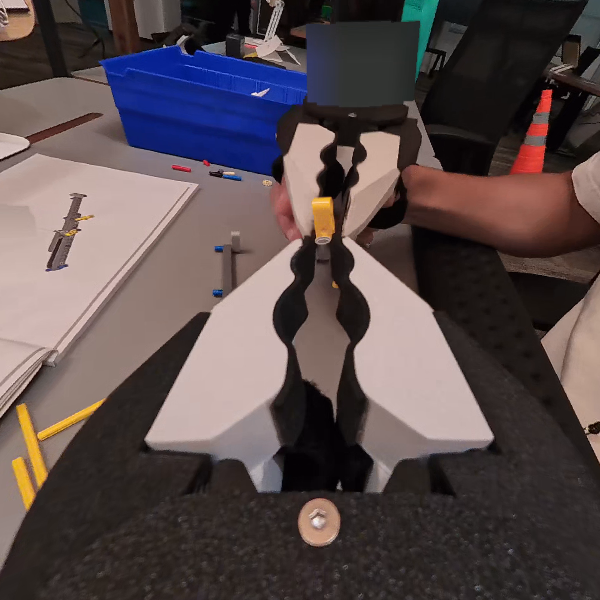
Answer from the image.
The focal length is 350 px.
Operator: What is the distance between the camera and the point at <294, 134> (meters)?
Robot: Maybe 0.211 m.
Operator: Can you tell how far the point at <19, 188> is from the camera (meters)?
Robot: About 0.378 m from the camera.
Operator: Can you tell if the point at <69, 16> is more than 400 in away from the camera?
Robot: No.
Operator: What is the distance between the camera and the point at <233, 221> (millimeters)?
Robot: 390 mm or so.
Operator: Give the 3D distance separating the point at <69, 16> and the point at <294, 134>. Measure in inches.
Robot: Best guess: 252.3 in.
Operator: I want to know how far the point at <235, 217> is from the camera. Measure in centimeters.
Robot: I'd say 39.8 cm.
